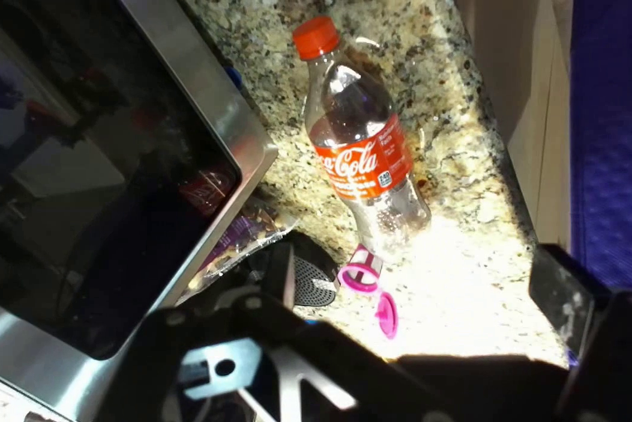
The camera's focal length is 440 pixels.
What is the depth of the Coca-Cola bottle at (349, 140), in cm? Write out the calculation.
True size ≈ 6.8 cm
Edge pixels: (317, 155), (398, 118)
Size in the image = sqrt((398 - 317)^2 + (155 - 118)^2) = 89 px
Distance from the camera = focal length * true size / size in the image = 440 * 6.8 / 89 = 33.6 cm
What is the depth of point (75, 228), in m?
0.267
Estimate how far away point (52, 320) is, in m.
0.247
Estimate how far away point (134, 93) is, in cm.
30.8
